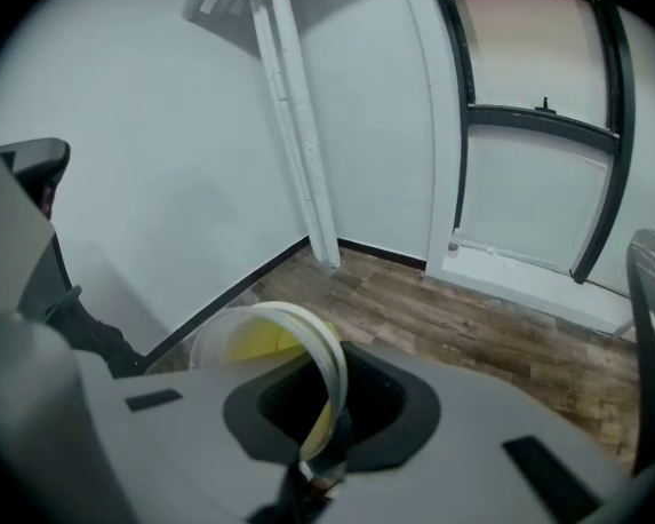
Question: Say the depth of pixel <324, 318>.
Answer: 90.2 cm

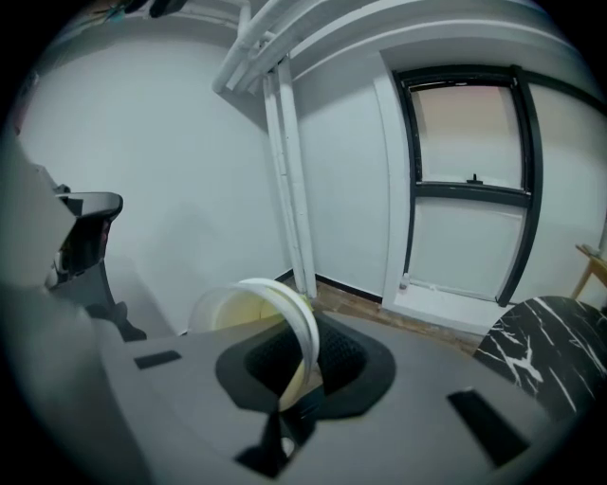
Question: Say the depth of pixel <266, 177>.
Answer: 126.6 cm

